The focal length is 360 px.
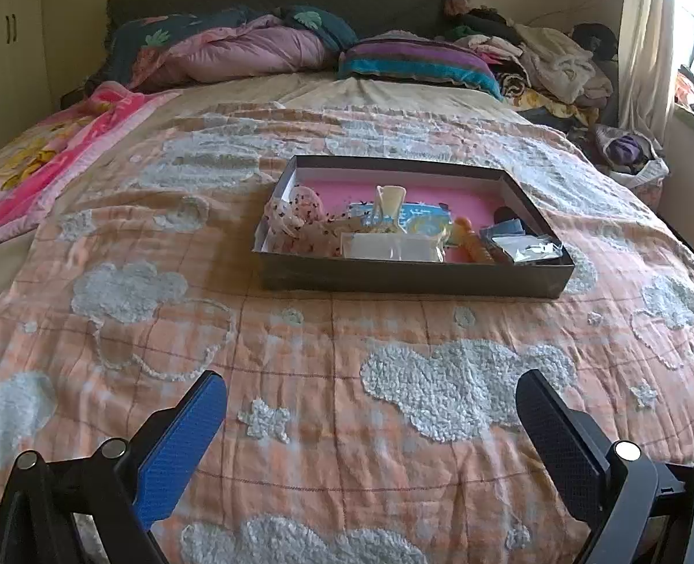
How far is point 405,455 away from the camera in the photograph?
0.685 ft

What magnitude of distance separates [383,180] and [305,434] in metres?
0.356

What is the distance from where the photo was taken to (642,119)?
3.997 ft

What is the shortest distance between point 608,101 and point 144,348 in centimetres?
214.5

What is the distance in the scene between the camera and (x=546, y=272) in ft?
0.962

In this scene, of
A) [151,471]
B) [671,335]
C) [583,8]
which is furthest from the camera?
[583,8]

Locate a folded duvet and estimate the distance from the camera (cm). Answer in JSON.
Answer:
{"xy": [254, 47], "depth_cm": 109.7}

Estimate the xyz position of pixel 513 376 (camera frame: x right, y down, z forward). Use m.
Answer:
(0.132, 0.076, 0.255)

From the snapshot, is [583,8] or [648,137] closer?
[648,137]

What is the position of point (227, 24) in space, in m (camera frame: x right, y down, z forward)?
(-0.475, -0.977, 1.046)

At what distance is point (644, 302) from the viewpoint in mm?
311

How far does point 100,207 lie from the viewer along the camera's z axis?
1.369 ft

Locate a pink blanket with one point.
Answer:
(22,170)

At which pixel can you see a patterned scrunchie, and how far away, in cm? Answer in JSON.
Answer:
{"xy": [307, 203], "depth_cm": 37.2}

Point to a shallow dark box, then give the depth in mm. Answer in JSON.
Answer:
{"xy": [409, 279], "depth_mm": 300}

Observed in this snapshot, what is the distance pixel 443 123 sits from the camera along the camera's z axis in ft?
2.399

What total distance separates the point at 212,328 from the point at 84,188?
454mm

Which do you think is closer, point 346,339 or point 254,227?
point 346,339

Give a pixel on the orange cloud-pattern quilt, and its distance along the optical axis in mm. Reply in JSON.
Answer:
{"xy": [311, 371], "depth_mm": 251}

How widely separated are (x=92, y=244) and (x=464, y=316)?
1.407ft

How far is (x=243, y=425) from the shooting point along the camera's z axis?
8.60 inches

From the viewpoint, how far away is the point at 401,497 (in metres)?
0.189
